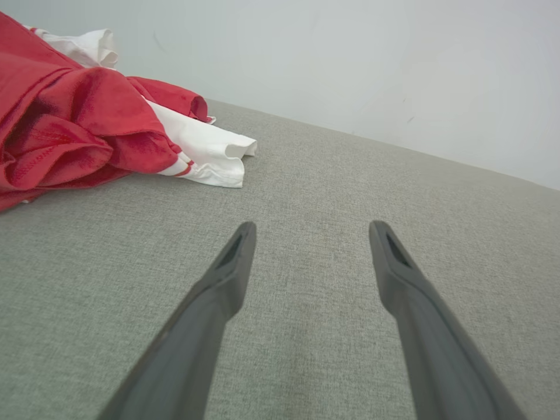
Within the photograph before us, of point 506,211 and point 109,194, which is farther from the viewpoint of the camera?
point 506,211

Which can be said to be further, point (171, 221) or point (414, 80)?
point (414, 80)

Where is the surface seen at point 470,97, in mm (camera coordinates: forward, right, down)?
(590, 420, -250)

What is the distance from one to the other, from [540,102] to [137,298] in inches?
32.43

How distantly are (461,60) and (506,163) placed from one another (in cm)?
28.6

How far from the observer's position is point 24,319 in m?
0.157

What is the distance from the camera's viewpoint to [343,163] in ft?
1.085

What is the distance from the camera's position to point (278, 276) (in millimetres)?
193

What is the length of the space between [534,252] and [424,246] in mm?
134

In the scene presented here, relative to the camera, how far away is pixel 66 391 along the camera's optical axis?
0.450 ft

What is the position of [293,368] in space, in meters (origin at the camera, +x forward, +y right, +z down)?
(0.154, 0.007, 0.089)

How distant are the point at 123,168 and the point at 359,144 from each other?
0.970ft

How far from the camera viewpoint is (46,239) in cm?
19.4

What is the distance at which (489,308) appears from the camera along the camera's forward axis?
0.195 metres

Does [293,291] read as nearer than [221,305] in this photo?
No

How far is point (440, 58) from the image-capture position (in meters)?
0.561

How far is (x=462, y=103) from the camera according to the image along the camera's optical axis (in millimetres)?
599
